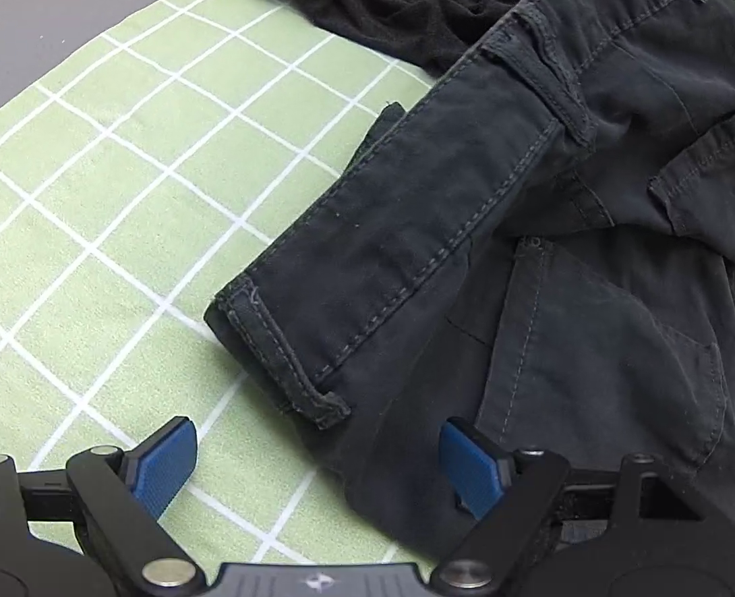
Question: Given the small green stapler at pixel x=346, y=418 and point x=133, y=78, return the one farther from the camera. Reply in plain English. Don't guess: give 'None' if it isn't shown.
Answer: None

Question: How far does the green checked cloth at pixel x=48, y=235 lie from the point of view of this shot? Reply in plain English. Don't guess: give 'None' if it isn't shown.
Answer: The green checked cloth at pixel x=48, y=235 has a depth from the camera of 161 millimetres.

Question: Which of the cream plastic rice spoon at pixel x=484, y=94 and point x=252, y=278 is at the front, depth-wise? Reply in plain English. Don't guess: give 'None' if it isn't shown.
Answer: None

